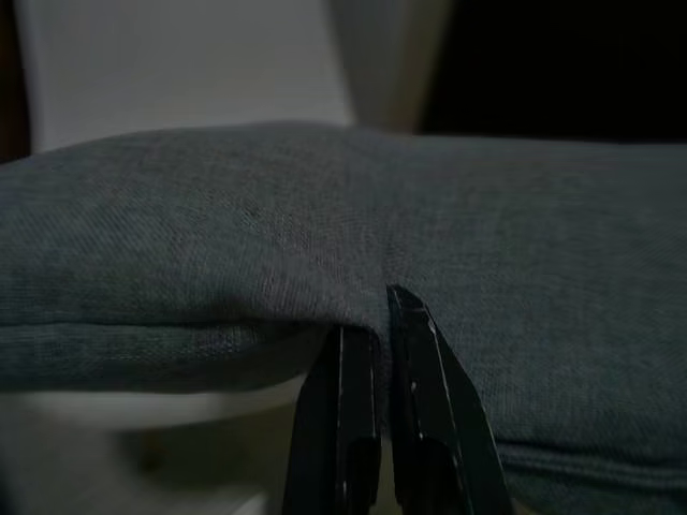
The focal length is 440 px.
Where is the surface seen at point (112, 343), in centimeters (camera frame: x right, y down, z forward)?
(-4.9, 1.9, 9.2)

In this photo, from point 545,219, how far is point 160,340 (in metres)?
0.112

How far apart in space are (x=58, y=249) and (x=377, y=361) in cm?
7.0

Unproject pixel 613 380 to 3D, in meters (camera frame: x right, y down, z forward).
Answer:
(0.062, 0.029, 0.101)

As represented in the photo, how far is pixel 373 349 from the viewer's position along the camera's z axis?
83 mm

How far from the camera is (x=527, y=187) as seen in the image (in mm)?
145

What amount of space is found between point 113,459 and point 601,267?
0.959 m

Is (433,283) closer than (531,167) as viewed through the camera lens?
Yes

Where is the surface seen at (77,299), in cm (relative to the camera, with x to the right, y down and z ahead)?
(-5.5, 0.9, 9.1)

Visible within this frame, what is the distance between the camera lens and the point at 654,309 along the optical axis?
4.51 inches

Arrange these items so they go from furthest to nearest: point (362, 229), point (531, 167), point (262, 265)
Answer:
point (531, 167)
point (362, 229)
point (262, 265)

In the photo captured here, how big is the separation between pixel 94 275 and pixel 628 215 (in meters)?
0.150

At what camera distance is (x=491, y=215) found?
0.442 feet

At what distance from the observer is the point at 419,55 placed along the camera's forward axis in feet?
2.998

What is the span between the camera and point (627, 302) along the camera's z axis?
11.6 centimetres

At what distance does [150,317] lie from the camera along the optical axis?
0.297 ft

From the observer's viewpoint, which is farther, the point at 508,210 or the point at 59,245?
the point at 508,210

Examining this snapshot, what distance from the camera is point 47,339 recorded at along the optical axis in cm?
9.4

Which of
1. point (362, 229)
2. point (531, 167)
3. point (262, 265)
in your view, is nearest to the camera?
point (262, 265)

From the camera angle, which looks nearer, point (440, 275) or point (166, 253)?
point (166, 253)

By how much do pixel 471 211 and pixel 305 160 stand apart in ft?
0.175

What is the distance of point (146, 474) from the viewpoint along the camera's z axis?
2.758ft
